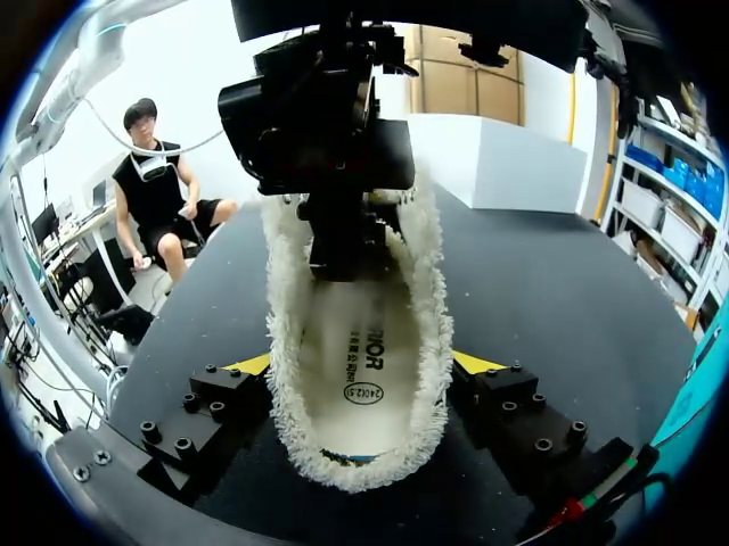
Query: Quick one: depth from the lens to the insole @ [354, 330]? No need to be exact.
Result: 12 centimetres.
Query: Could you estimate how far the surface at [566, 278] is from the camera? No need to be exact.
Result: 19 centimetres.
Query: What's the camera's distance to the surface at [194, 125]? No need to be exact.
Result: 108 centimetres.
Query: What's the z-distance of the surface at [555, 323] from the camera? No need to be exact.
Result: 15 centimetres.
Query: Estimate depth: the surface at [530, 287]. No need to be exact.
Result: 19 centimetres.
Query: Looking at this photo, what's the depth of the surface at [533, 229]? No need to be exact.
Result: 28 centimetres.
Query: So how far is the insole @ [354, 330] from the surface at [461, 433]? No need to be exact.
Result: 8 centimetres.
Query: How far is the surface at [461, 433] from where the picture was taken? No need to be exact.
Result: 10 centimetres.
